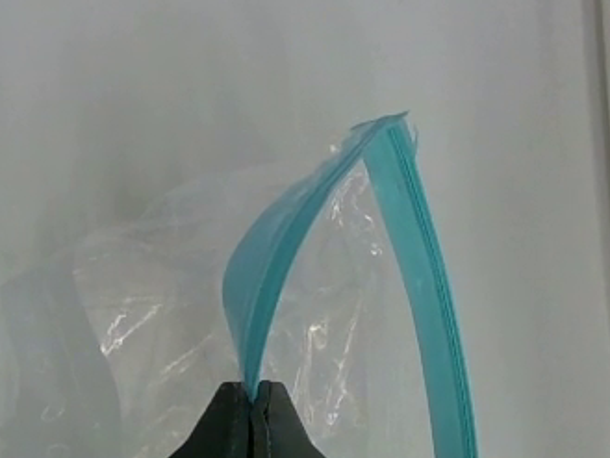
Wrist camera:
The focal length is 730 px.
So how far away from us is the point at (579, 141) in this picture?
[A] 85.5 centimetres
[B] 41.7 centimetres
B
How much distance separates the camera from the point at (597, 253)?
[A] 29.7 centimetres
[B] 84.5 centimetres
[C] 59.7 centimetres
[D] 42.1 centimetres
D
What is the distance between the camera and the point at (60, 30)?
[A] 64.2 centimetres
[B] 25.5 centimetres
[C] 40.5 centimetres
B
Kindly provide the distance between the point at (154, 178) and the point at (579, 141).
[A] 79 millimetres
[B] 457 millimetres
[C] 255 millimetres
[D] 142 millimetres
C
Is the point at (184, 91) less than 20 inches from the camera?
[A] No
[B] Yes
B
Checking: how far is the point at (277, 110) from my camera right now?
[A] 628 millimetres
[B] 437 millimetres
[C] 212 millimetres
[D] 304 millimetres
D
